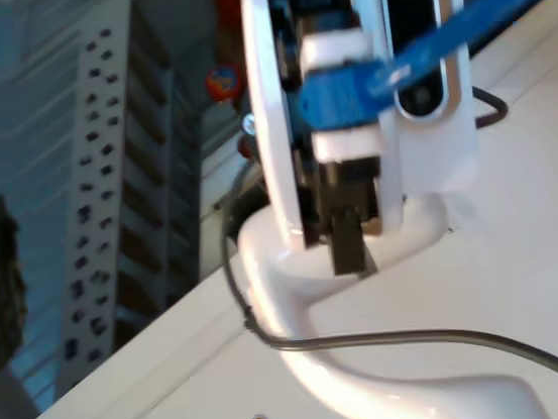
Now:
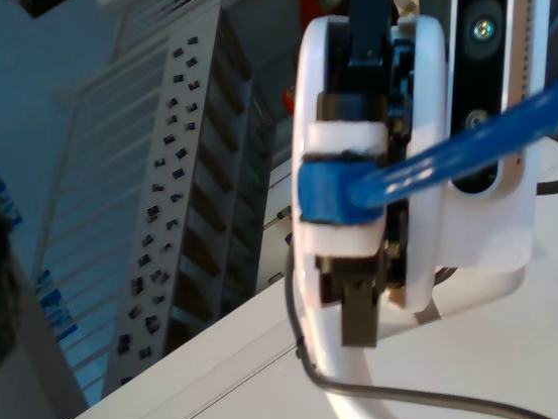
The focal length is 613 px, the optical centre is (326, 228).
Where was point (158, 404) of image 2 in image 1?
[116, 399]
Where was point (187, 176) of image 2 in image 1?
[115, 172]
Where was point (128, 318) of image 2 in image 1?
[72, 322]
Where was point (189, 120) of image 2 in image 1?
[111, 115]
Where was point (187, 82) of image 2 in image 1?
[104, 75]
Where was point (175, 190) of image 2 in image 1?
[105, 187]
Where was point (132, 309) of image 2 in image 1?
[75, 312]
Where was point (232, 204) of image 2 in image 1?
[166, 197]
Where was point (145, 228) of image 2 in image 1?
[78, 229]
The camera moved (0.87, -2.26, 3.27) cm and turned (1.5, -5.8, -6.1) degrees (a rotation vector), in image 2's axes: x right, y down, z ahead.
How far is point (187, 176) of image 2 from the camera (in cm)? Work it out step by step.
Match in image 1: (115, 172)
Lens distortion: small
Corrected for the turn = (115, 172) rotated by (-1.5, 5.8, 6.1) degrees = (189, 171)
Disparity in y = 171 − 176 = -5 px, too small to triangulate
Estimated depth ≈ 346.7 cm
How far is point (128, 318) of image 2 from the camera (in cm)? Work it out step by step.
Match in image 1: (72, 322)
Lens distortion: small
Corrected for the turn = (72, 322) rotated by (-1.5, 5.8, 6.1) degrees = (132, 311)
Disparity in y = 311 − 318 = -7 px, too small to triangulate
Estimated depth ≈ 334.8 cm
